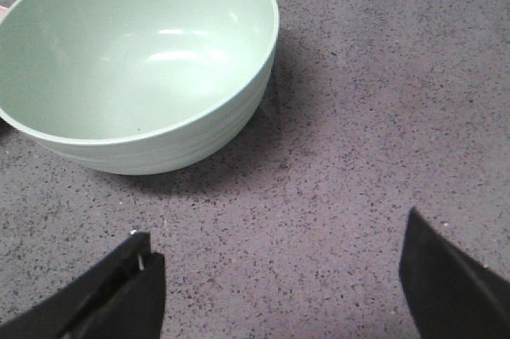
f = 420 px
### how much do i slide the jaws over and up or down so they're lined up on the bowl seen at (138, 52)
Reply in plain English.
Needs 0.123 m left and 0.016 m up to point at the bowl.

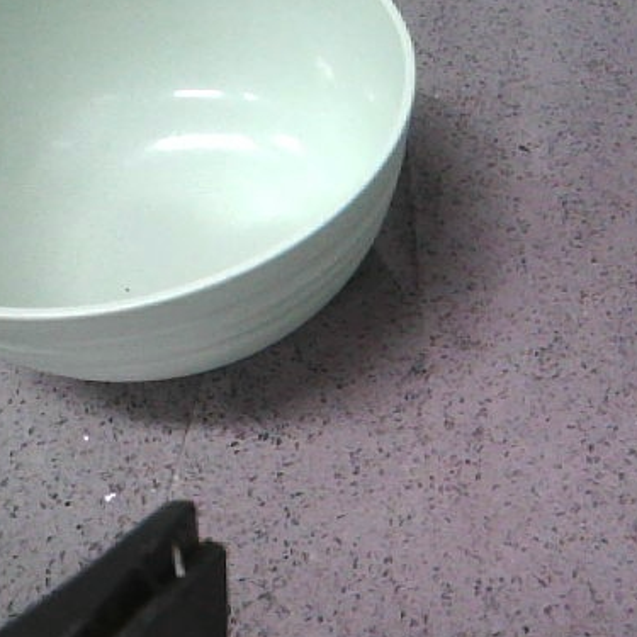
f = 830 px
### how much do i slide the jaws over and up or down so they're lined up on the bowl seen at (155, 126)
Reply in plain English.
Needs 0.130 m left and 0.024 m up to point at the bowl.

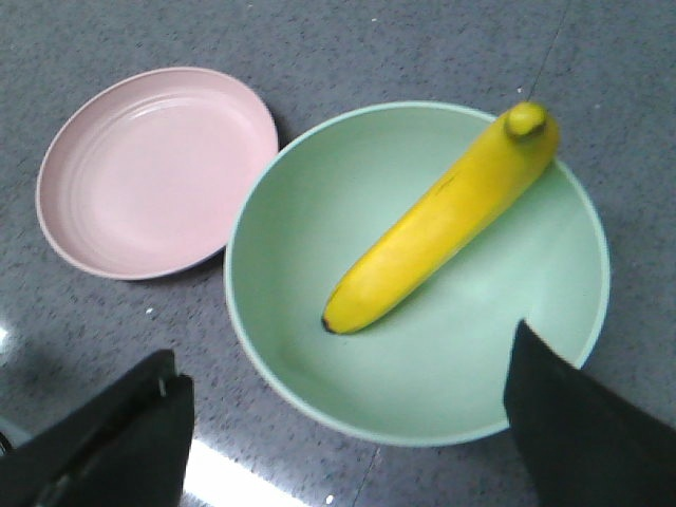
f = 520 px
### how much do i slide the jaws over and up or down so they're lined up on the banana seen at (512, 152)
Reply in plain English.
Needs 0.082 m right and 0.022 m up to point at the banana.

